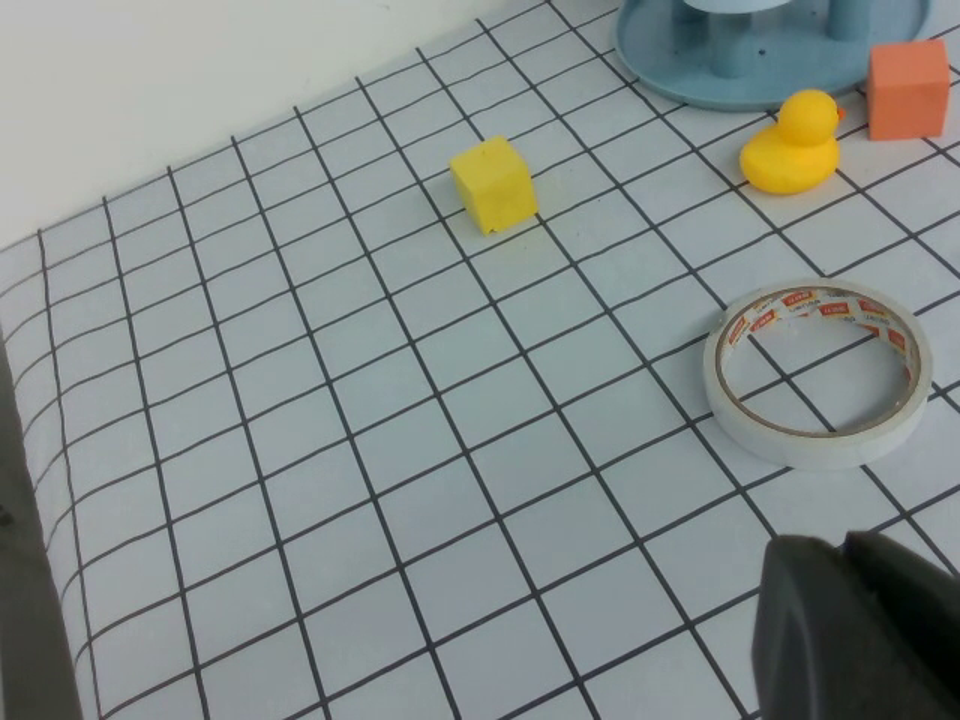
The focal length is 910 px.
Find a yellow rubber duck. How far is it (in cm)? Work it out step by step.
Location: (791, 156)
Endpoints: (774, 124), (828, 174)
Size in pixels = sqrt((828 - 774)**2 + (174 - 124)**2) = 74 px
True size ~ 3.8 cm
Depth = focal length * true size / size in pixels = 910 * 3.8 / 74 = 46.7 cm
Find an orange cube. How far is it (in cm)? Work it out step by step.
Location: (908, 86)
Endpoints: (908, 42), (908, 137)
Size in pixels = 137 - 42 = 95 px
True size ~ 4.8 cm
Depth = focal length * true size / size in pixels = 910 * 4.8 / 95 = 46.0 cm
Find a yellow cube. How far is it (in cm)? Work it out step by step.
Location: (491, 176)
Endpoints: (475, 146), (514, 222)
Size in pixels = sqrt((514 - 475)**2 + (222 - 146)**2) = 85 px
True size ~ 4.7 cm
Depth = focal length * true size / size in pixels = 910 * 4.7 / 85 = 50.3 cm
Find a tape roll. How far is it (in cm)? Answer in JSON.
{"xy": [834, 300], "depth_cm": 42.0}
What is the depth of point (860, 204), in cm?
46.4
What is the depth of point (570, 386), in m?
0.436
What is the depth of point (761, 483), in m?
0.382
